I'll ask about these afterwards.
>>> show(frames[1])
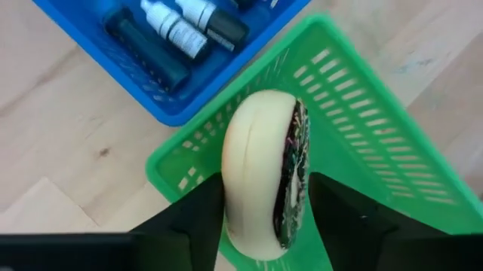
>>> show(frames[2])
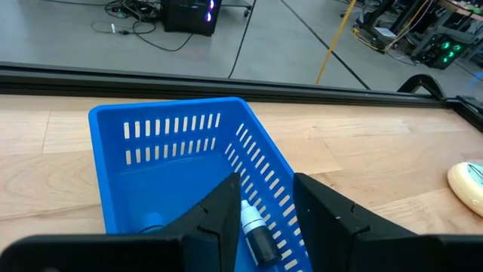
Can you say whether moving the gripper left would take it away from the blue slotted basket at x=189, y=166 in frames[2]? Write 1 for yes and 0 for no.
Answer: 0
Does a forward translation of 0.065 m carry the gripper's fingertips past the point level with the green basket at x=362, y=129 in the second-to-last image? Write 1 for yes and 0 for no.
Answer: 1
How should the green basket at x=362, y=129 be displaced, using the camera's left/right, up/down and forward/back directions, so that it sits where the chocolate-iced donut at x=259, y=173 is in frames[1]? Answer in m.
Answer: left: 0.067 m, then down: 0.018 m, then back: 0.062 m
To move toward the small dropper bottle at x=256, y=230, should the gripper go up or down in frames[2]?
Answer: down
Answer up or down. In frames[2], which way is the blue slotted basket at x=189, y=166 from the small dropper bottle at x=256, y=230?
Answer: up
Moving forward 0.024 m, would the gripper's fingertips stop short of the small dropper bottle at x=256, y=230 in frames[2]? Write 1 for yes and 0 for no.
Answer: 1
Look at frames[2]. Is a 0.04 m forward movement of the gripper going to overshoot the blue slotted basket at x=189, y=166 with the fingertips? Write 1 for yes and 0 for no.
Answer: 0
